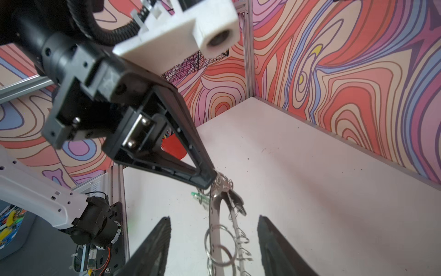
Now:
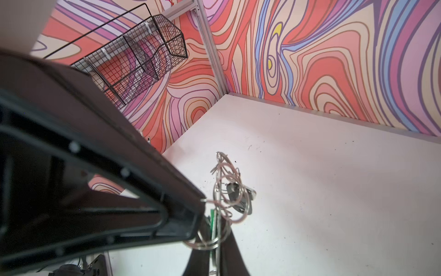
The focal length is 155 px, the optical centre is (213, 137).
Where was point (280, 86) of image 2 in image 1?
[306, 102]
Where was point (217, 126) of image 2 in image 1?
[238, 123]
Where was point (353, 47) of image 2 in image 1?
[384, 84]
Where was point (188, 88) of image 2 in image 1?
[219, 83]
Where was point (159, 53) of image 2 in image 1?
hidden
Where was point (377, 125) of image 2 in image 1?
[389, 161]
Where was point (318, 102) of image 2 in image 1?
[338, 126]
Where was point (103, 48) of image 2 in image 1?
hidden
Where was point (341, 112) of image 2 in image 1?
[358, 141]
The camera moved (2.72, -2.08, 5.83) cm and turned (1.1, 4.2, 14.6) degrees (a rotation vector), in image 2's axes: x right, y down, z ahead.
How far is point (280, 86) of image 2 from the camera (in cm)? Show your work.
Match in image 1: (306, 102)
Lens distortion: small
With the camera's turn undone = (306, 102) rotated by (-1.1, -4.2, -14.6) degrees = (280, 86)
Shift in x = 280 - 280 = 0 px, too small to triangulate
Depth ≈ 58.3 cm
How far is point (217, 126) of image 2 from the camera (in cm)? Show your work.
Match in image 1: (238, 123)
Lens distortion: small
With the camera's turn undone = (238, 123) rotated by (-1.1, -4.2, -14.6) degrees = (223, 122)
Shift in x = 223 - 217 = 6 px, too small to triangulate
Depth ≈ 65.2 cm
